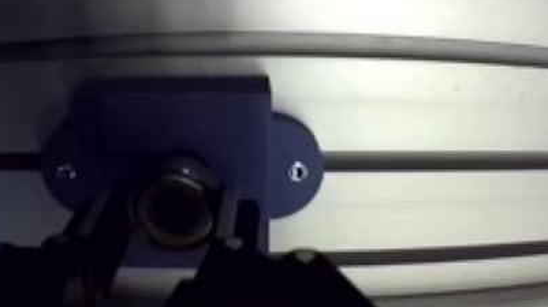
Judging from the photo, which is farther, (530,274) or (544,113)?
(530,274)

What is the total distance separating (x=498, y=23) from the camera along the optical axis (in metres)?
0.201

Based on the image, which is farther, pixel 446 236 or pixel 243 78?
pixel 446 236

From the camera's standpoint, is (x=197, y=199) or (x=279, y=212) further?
(x=279, y=212)

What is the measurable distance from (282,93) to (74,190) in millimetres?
96

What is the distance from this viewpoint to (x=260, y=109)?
18.6 cm

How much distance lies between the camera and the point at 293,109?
0.693 ft

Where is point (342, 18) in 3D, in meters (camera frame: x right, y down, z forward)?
(0.027, -0.052, 0.198)

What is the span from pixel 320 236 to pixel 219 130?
0.252ft

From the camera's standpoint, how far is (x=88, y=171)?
0.195m

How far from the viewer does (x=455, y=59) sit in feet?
0.692

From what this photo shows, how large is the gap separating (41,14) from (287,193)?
124mm

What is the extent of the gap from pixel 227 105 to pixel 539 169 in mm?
153

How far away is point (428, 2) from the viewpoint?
0.644 feet

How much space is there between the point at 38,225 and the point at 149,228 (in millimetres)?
84

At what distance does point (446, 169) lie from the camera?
0.227m

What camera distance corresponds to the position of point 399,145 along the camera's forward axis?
0.719ft

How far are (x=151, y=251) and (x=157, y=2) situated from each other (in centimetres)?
9.9

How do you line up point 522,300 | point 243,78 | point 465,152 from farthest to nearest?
point 522,300 → point 465,152 → point 243,78

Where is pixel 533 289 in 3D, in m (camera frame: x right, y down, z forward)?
(0.143, 0.075, 0.255)

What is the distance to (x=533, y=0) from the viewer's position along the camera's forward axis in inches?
7.77

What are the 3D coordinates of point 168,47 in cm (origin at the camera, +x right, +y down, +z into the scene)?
(-4.2, -4.2, 20.2)

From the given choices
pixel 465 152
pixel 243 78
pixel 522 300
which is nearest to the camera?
pixel 243 78
